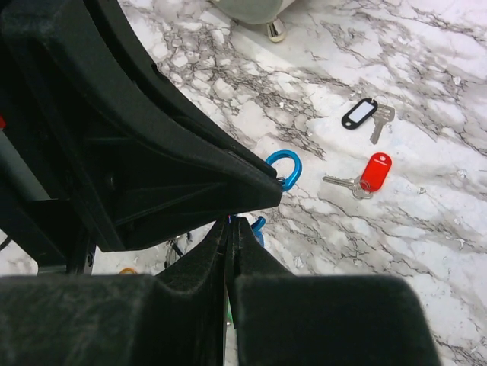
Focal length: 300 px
**If you stood behind the lens, would the black tag located at column 366, row 107 be on your right compared to the blue clip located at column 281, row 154?**
yes

**A person stands across from the camera looking straight at it. To that person, is the red-tagged key located at column 373, row 178 on the left or right side of the blue clip?**
left

**A list sorted from nearest to farthest from the camera puts the blue clip before the black tag located at column 366, row 107. Is that order wrong or correct?**
correct

**Which half of a non-mirrored copy of this photo contains the black tag located at column 366, row 107, left or right?**
right

